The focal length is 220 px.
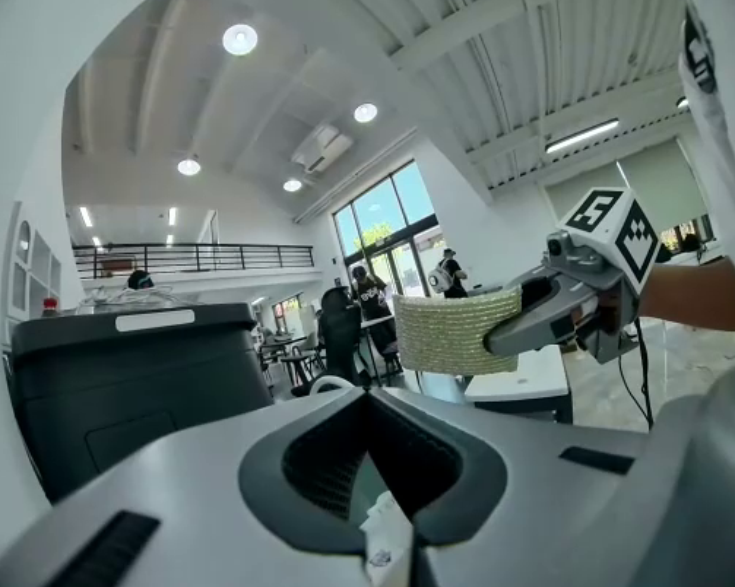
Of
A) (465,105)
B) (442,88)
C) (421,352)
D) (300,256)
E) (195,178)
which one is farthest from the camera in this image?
(300,256)

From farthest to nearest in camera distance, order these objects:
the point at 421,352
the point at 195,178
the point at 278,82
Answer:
the point at 195,178
the point at 278,82
the point at 421,352

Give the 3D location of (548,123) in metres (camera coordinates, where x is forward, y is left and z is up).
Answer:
(1.798, -2.266, 2.073)

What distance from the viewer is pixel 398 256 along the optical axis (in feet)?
18.163

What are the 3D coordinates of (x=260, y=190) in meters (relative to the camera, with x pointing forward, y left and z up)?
(5.671, 3.137, 2.982)

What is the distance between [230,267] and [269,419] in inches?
229.16

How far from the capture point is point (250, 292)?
545.0cm

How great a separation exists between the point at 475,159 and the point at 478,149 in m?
0.144

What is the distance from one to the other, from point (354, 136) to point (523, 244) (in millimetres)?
4512

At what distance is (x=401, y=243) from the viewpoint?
5371 mm

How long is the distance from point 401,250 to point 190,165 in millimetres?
5259

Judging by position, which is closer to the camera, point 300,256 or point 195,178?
point 195,178

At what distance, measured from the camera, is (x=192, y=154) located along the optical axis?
137.79 inches

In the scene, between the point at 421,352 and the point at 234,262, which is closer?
the point at 421,352

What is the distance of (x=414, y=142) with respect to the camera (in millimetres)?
4441

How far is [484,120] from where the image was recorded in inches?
71.70

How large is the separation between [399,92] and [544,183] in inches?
148.25

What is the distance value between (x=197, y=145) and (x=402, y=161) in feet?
15.447

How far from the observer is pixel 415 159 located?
4.530 metres

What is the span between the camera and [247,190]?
5.298 meters

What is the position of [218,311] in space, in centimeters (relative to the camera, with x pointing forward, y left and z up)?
(34.4, 26.0, -3.5)

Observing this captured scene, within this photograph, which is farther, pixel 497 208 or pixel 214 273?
pixel 214 273

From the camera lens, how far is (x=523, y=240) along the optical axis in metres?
3.574
